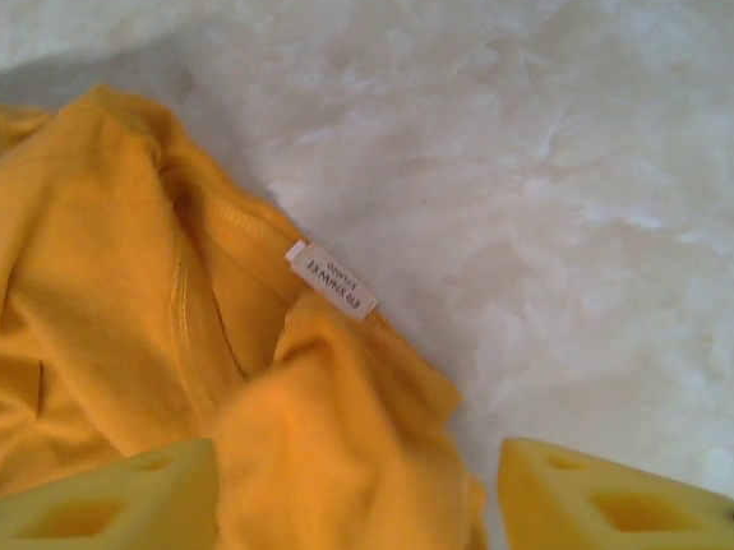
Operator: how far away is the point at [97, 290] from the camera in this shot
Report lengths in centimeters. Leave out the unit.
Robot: 19.8
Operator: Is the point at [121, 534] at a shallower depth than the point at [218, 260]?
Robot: Yes.
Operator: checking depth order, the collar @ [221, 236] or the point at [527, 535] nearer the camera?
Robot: point at [527, 535]
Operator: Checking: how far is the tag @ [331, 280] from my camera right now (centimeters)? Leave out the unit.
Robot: 22.7
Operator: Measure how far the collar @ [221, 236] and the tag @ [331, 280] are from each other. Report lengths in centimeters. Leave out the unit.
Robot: 5.3
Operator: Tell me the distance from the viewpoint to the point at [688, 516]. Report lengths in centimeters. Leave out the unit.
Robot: 6.5
